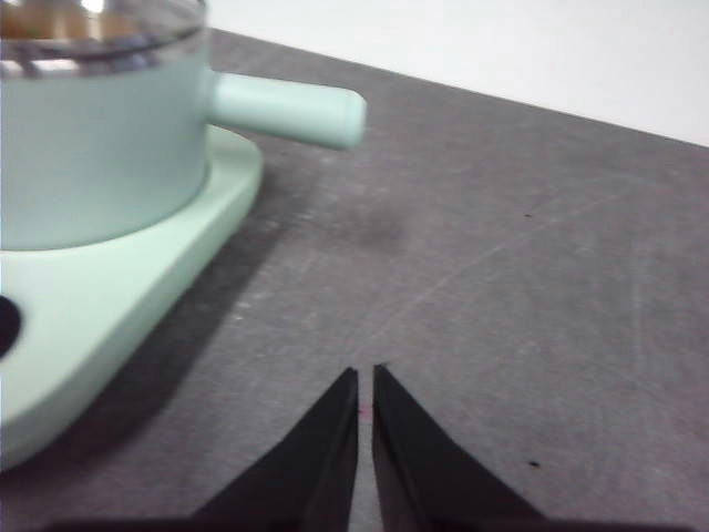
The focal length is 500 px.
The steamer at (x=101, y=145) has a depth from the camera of 213 mm.
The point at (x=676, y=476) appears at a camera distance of 258 mm.
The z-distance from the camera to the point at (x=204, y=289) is 305 mm.
